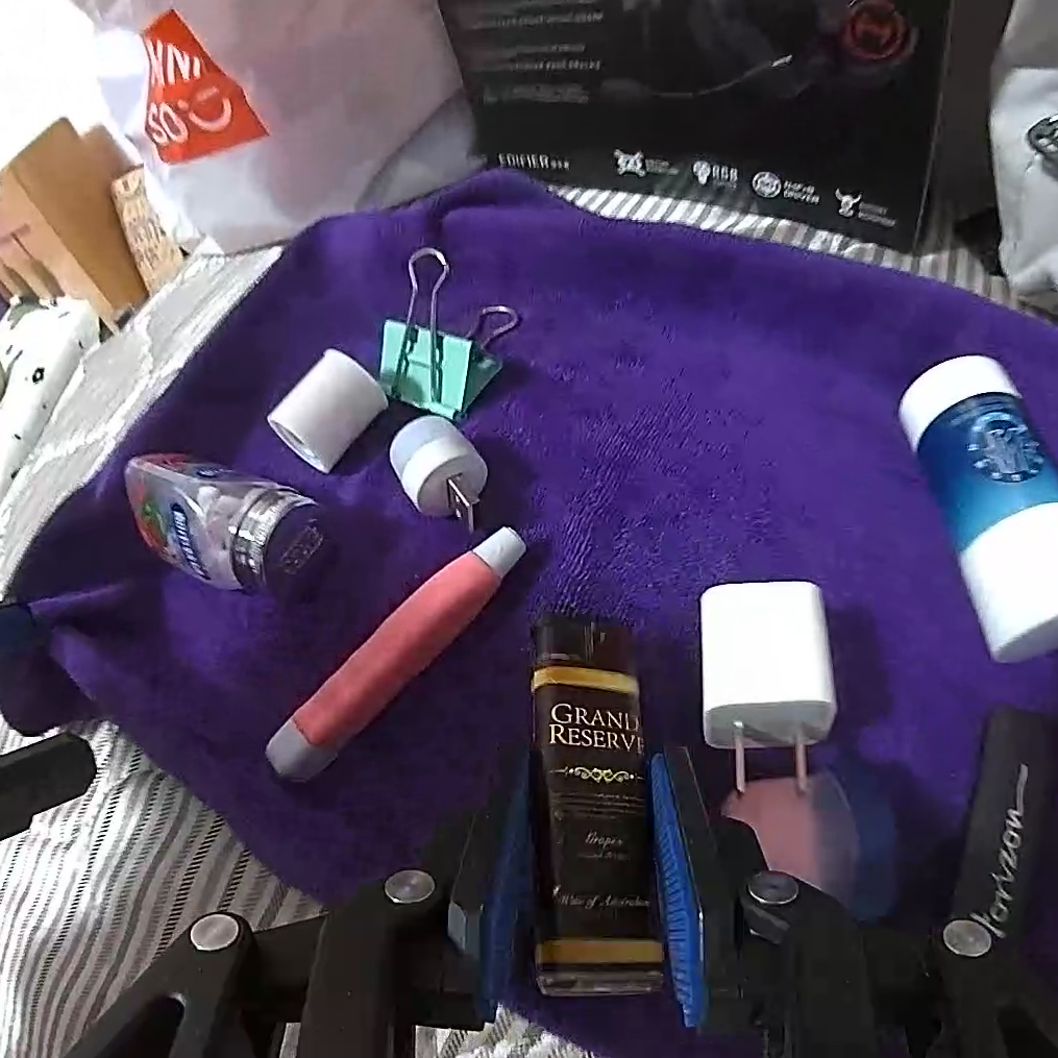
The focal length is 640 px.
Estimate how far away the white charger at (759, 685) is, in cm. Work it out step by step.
True size: about 2.7 cm
Endpoints: (703, 688), (833, 683)
Size in pixels = sqrt((833 - 703)^2 + (688 - 683)^2) = 130 px
Depth = focal length * true size / size in pixels = 640 * 2.7 / 130 = 13.3 cm
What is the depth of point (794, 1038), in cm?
5.1
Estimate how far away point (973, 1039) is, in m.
0.05
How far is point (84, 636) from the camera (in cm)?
16.4
